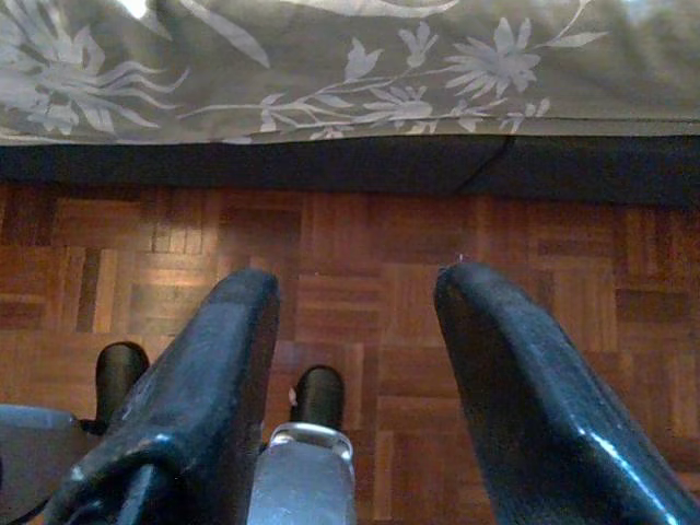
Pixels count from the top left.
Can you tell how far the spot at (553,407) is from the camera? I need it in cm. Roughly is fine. Maybe 6 centimetres.
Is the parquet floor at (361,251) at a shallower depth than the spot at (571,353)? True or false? false
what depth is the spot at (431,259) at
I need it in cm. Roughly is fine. Roughly 70 centimetres.
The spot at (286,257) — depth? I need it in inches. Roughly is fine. Close to 27 inches.
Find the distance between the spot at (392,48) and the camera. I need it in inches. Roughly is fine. Estimated at 15 inches.
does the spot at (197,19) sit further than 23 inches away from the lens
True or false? false
